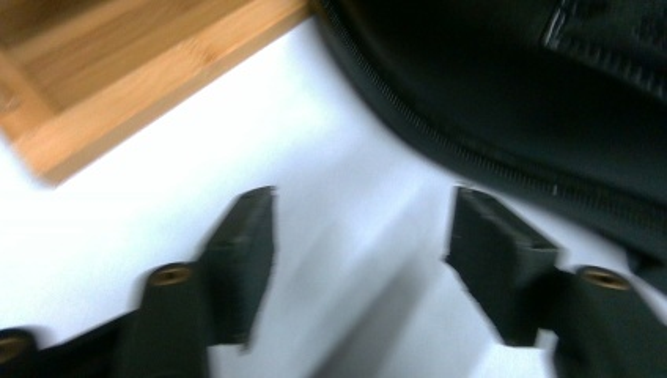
How far away does point (145, 87) sit from the point where this was shot? Tell me briefly.

Measured from the camera, point (145, 87) is 15.1 centimeters away.

Check: point (353, 248) nearer than 5 centimeters to camera? (yes/no)

no

Quick one: depth of point (406, 183)? Use a full sentence.

The distance from the camera to point (406, 183) comes out to 14.5 centimeters.

camera to point (175, 29) distance pls
Tell me briefly.

Point (175, 29) appears at a camera distance of 16.9 centimeters.

Any idea how far point (101, 114) is from point (145, 87)? Use a full sentence.

Taking depth into account, point (101, 114) and point (145, 87) are 2.1 centimeters apart.

what depth is point (321, 40) at
Tell me briefly.

Looking through the camera, point (321, 40) is about 17.7 centimeters away.

Point (406, 183) and point (321, 40): distance? Tell me briefly.

Going straight from point (406, 183) to point (321, 40) covers 8.9 centimeters.

